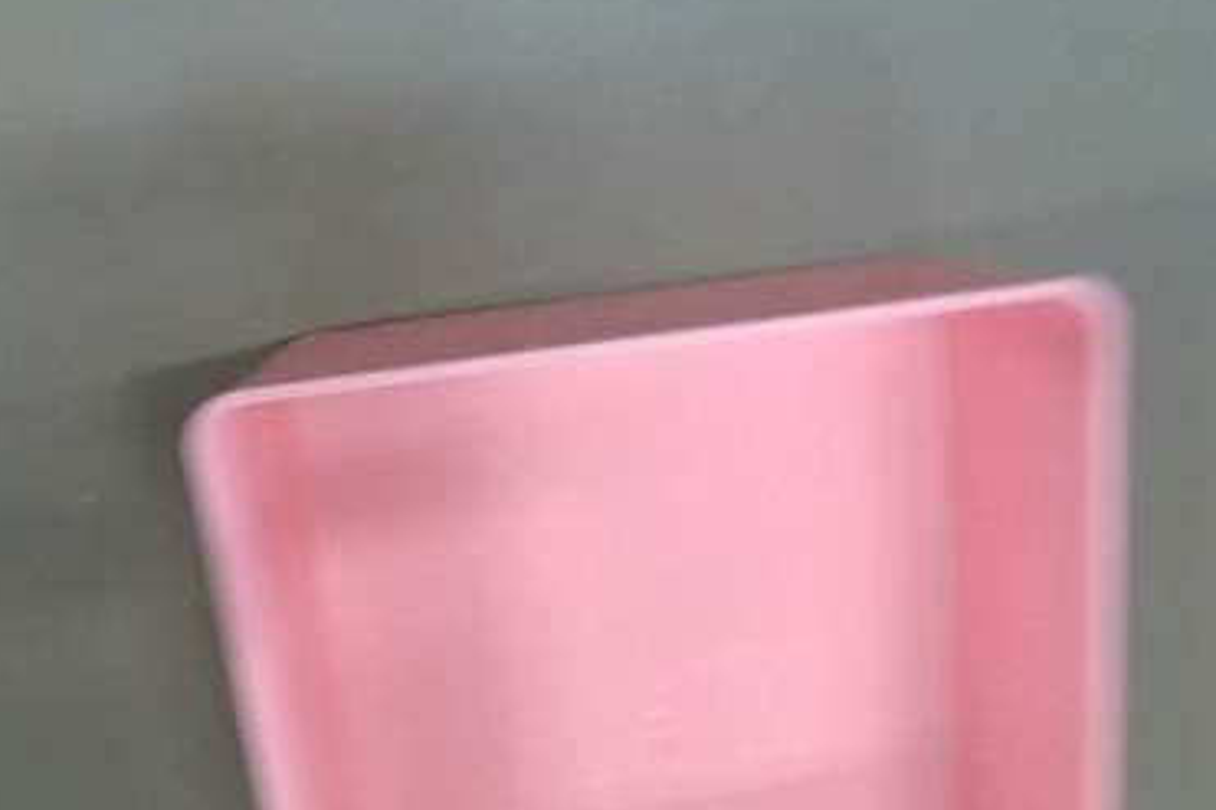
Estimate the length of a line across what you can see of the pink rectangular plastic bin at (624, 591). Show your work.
Actual span ≈ 24.6 cm
Edge pixels: (256, 792), (1118, 682)
Span in the image = √((1118 − 256)² + (792 − 682)²) = 869 px
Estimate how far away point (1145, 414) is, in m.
0.438
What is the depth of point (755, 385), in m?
0.427
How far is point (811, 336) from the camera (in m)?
0.423
